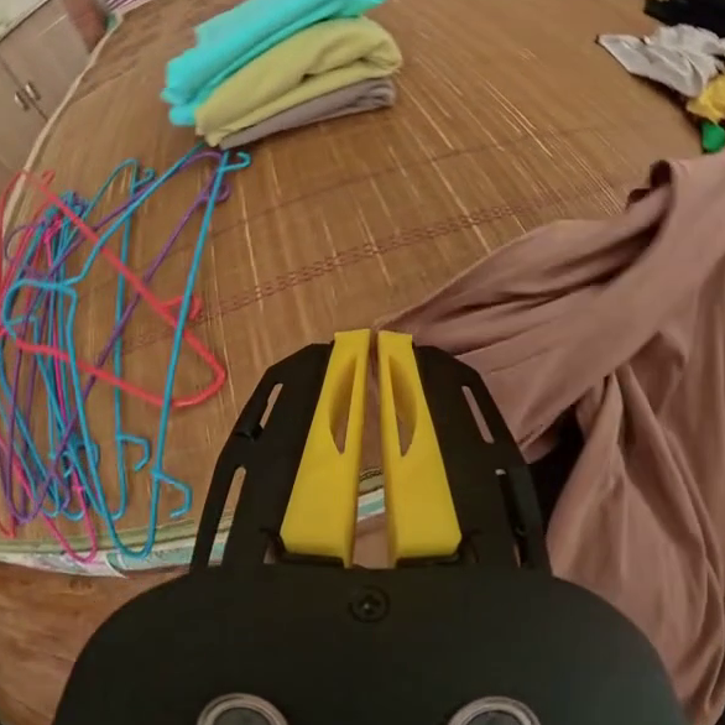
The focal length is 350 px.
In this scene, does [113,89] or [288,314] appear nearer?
[288,314]

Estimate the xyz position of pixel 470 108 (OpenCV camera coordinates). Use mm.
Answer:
(131, -309, 341)

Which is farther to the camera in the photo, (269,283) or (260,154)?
(260,154)

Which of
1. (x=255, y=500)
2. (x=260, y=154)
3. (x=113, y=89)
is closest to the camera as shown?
(x=255, y=500)

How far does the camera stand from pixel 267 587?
0.052 m

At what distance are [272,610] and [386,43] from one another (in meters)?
0.447

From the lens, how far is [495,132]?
1.061 feet

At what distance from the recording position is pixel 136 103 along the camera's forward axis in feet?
1.534

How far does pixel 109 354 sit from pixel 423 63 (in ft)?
1.812

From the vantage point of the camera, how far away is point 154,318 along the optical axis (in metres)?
0.304

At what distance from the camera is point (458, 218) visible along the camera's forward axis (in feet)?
0.956

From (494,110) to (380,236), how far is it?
24.7 centimetres

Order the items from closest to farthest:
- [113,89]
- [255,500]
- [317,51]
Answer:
[255,500]
[317,51]
[113,89]

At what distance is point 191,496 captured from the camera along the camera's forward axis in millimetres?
242

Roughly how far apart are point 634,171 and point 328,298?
1.267 feet

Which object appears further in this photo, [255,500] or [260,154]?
[260,154]

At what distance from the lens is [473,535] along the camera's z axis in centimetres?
6.4

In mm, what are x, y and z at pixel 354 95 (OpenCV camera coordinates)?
(-13, -306, 329)

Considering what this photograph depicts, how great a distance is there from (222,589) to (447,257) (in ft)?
0.918

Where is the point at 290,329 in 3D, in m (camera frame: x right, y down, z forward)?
(-0.060, -0.026, 0.281)

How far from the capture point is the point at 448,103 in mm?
347

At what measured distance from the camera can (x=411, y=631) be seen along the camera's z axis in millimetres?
45

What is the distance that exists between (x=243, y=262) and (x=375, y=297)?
0.439ft
